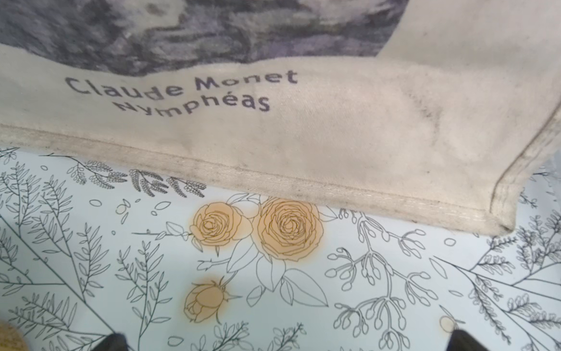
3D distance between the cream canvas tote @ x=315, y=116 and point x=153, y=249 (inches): 4
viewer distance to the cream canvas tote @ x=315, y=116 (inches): 6
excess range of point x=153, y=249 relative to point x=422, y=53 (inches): 2
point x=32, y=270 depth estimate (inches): 7
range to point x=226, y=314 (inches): 6
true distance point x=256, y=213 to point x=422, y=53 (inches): 5
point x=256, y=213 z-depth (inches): 7
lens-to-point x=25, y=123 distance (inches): 8
